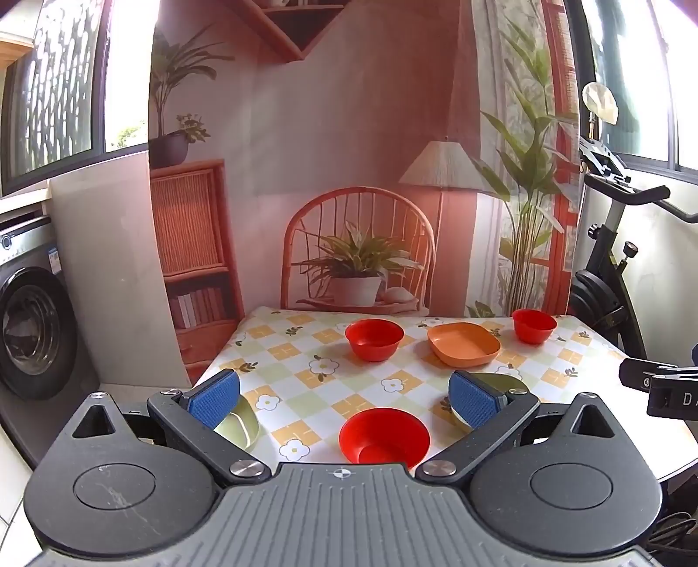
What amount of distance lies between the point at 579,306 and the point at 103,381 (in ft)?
6.92

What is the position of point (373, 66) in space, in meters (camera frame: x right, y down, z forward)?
(0.076, -0.560, 0.655)

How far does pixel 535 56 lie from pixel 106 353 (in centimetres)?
201.6

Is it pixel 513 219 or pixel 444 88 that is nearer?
pixel 444 88

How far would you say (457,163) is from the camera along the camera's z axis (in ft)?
2.53

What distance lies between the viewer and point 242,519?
0.145ft

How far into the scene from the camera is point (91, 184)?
37.14 inches

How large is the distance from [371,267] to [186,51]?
0.78 metres

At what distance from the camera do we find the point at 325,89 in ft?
2.20

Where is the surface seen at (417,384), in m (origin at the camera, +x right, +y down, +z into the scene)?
(0.138, 0.163, 0.569)

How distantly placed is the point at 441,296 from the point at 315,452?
0.65m

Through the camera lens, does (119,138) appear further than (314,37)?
Yes

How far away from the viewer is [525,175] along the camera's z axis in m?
0.79

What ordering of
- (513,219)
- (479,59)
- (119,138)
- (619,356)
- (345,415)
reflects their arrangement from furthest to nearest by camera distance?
(119,138) > (513,219) > (479,59) > (619,356) > (345,415)

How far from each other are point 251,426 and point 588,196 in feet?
5.09

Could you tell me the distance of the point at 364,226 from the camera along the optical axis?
0.83 metres

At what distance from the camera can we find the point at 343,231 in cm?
83.3

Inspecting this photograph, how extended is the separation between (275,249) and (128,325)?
0.85 m

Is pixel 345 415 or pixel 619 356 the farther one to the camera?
pixel 619 356

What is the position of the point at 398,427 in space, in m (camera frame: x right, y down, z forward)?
(0.079, 0.187, 0.429)

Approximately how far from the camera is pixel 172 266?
0.80 metres

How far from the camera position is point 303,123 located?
2.303 ft

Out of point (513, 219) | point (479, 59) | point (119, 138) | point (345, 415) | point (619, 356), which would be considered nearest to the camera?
point (345, 415)
